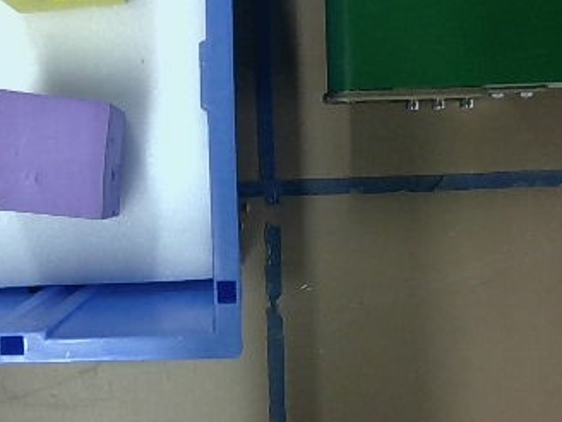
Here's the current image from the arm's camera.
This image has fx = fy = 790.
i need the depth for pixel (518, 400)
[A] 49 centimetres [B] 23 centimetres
A
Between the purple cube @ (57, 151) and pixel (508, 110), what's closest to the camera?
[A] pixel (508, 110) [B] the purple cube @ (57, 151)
B
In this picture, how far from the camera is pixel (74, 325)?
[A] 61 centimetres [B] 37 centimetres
B
